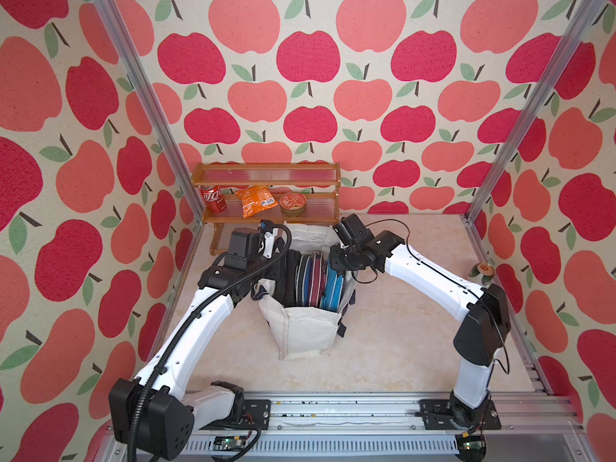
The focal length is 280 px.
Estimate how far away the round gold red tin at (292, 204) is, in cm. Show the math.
Actual size ≈ 10.0 cm
Endpoints: (278, 204), (306, 204)
Size in the image = 306 - 278 = 28 px
Distance from the camera = focal length × actual size / size in the image = 280 × 10.0 / 28 = 100.0 cm
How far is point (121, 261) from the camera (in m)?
0.77
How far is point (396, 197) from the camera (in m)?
1.21
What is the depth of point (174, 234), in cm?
105.1
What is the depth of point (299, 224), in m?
0.83
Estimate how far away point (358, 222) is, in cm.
65.8
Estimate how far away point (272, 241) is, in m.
0.71
